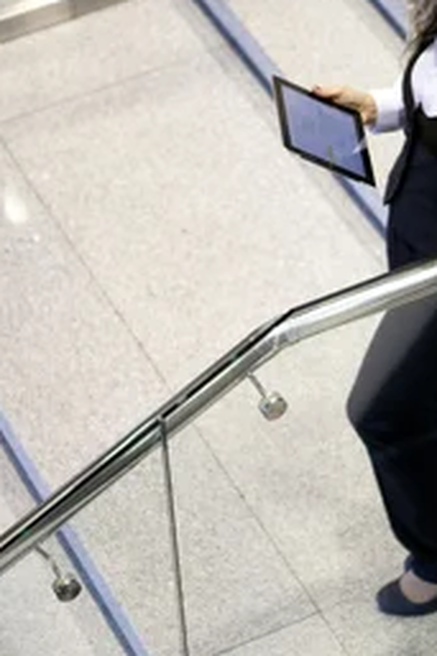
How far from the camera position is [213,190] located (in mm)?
6529

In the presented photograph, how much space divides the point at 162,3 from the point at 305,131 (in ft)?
7.99

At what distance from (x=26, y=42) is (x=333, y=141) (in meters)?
2.53

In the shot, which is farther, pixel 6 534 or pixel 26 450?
pixel 26 450

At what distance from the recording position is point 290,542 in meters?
5.10

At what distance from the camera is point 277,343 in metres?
4.76

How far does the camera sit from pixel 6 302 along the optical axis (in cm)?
640

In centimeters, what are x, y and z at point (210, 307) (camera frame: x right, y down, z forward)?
(-2, -5, 626)

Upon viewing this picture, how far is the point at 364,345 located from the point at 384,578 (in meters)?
0.63

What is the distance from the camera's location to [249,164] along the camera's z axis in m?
6.58

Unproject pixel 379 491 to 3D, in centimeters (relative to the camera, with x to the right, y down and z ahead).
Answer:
(33, 34, 513)

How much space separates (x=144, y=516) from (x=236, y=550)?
22 centimetres

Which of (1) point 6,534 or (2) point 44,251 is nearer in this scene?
(1) point 6,534

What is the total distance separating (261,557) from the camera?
511 centimetres

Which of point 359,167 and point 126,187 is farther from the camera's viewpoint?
point 126,187

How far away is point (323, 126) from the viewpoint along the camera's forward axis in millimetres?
4712

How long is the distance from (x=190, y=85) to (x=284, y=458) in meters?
2.08

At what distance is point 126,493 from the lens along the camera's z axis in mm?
4965

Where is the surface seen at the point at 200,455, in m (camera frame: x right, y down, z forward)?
(-0.04, 0.25, 4.94)

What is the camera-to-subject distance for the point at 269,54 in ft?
22.0

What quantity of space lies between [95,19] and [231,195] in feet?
2.88
